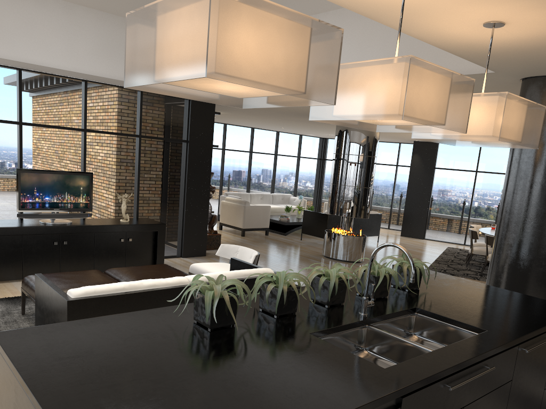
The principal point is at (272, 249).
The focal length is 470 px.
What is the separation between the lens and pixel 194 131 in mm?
8010

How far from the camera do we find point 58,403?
4.59 feet

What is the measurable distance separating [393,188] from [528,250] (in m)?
11.0

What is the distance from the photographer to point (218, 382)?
1.62 metres

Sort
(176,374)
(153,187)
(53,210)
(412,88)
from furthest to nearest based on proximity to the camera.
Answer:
(153,187) → (53,210) → (412,88) → (176,374)

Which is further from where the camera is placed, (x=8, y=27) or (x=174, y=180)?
(x=174, y=180)

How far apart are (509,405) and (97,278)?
12.8ft

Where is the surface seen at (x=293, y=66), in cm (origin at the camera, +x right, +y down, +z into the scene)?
(7, -59, 151)

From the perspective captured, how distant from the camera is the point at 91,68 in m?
6.23

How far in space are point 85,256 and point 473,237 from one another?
7.38 meters

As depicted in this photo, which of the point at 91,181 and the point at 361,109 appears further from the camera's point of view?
the point at 91,181

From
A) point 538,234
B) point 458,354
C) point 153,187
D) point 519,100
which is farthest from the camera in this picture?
point 153,187

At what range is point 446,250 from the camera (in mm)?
11860

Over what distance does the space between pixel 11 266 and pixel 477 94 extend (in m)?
5.72

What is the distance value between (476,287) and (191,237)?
19.1 feet

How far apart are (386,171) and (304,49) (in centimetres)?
1405

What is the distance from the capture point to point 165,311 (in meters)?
2.29

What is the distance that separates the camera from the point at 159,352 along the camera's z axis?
181 cm

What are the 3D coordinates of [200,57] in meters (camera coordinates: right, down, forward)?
(-0.20, -0.54, 1.32)

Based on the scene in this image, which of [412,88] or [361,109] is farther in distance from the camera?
[361,109]

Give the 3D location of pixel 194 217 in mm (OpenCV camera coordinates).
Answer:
(-1386, -568, 8351)

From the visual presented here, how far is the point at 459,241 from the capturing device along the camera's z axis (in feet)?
43.1

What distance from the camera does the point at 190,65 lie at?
53.7 inches
